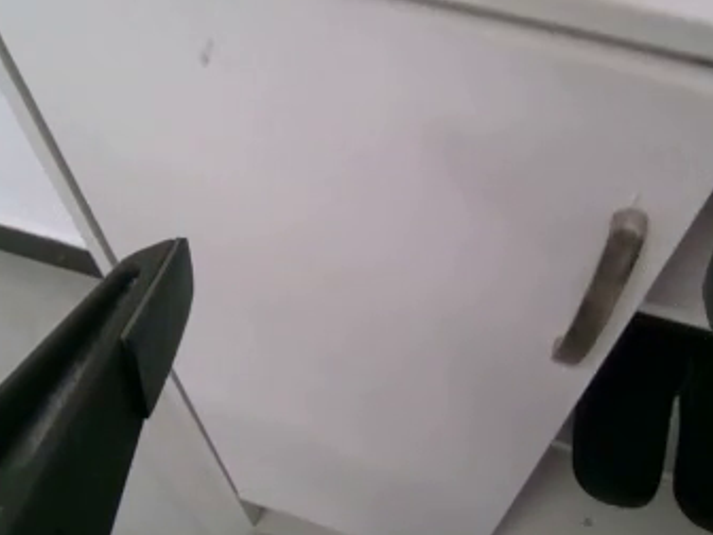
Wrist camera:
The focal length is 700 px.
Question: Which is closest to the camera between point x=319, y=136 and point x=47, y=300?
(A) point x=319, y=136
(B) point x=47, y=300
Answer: (A) point x=319, y=136

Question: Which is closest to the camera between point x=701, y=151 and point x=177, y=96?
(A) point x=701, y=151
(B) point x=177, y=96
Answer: (A) point x=701, y=151

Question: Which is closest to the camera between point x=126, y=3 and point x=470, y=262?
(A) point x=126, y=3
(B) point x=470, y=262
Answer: (A) point x=126, y=3

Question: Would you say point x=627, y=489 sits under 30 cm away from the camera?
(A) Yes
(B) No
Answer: (B) No

